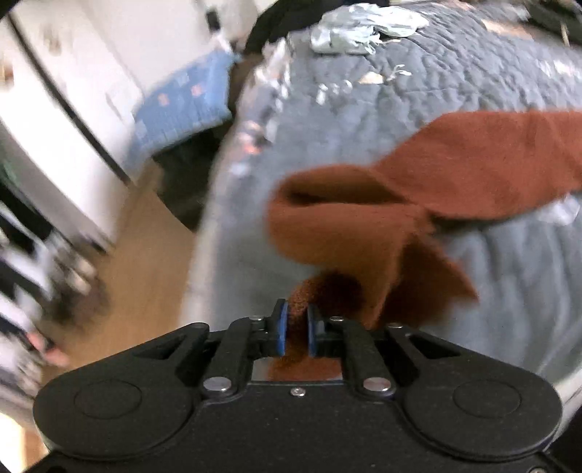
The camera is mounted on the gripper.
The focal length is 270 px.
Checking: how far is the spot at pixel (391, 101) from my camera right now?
0.373 m
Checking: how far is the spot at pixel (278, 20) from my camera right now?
1.068 m
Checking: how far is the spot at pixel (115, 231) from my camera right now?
1.342 m
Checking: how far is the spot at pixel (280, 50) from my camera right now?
0.906 m
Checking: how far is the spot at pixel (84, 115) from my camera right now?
1.096 m
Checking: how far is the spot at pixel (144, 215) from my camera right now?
1.362 m
